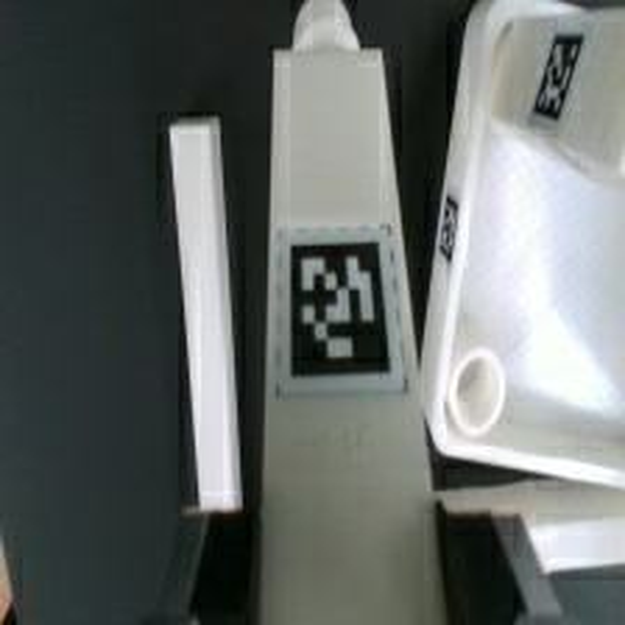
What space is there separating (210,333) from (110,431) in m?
0.093

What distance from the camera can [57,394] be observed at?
0.287 meters

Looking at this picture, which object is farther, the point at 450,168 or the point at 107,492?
the point at 107,492

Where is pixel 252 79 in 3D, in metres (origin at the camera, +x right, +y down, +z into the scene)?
(-0.038, -0.075, 0.258)

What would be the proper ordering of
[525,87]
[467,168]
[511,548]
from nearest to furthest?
[511,548]
[525,87]
[467,168]

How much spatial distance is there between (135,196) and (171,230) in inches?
0.92

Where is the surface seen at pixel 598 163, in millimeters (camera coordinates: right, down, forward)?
(98, -28, 153)

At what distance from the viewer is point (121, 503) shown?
11.91 inches

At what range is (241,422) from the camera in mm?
296

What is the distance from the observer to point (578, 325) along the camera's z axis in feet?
0.949

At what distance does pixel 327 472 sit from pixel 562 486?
0.290 meters

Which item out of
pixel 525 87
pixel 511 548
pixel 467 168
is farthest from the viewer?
pixel 467 168

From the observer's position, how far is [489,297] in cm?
28.3

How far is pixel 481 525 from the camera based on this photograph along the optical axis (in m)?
0.074

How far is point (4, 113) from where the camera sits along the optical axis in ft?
0.839

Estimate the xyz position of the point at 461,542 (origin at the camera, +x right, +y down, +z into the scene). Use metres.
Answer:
(0.024, 0.022, 0.072)

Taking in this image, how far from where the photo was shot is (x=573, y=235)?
279 millimetres

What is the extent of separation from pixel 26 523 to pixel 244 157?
0.208m

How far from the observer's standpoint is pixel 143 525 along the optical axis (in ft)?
1.004

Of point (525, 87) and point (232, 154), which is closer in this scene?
point (525, 87)

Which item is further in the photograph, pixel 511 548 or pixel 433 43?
pixel 433 43

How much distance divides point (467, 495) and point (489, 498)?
1.5cm

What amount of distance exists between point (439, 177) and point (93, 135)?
0.208m
